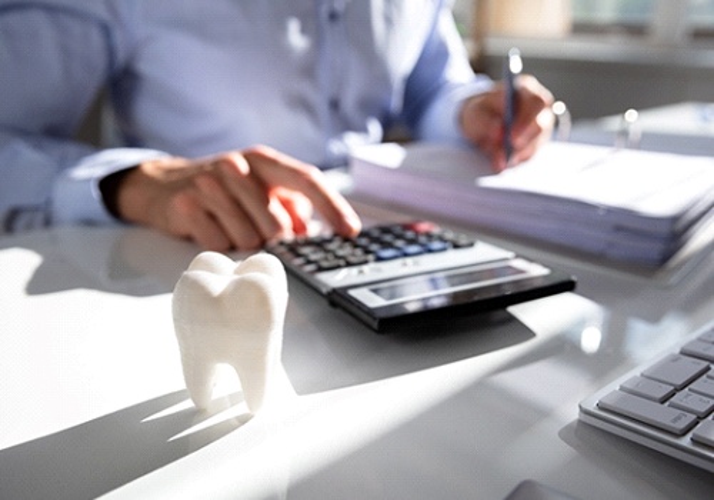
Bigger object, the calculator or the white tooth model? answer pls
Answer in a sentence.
In actual size, the bigger of the white tooth model and the calculator is the calculator.
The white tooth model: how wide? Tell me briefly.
For the white tooth model, the width is 0.051 m.
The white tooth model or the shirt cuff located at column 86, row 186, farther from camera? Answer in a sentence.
Between the shirt cuff located at column 86, row 186 and the white tooth model, the one that lies farther from the camera is the shirt cuff.
